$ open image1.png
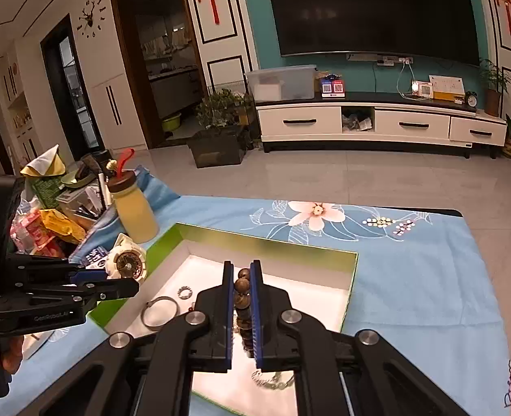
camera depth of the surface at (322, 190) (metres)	1.39
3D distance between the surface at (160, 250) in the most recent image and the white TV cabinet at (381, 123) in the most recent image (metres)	1.68
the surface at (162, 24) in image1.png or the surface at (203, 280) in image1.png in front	surface at (203, 280) in image1.png
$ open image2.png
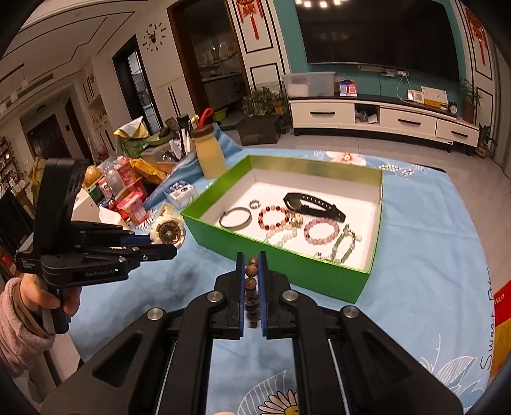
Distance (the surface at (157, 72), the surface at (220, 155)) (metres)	2.91
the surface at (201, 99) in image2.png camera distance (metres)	2.49
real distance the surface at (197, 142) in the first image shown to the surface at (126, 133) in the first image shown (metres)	1.42
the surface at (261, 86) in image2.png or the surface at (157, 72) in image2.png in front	surface at (261, 86) in image2.png
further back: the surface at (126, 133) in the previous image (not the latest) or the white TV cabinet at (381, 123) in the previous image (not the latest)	surface at (126, 133) in the previous image (not the latest)
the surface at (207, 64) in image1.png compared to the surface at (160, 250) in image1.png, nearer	surface at (160, 250) in image1.png
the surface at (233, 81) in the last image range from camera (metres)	3.25
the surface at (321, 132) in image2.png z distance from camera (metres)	1.74
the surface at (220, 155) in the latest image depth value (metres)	0.51
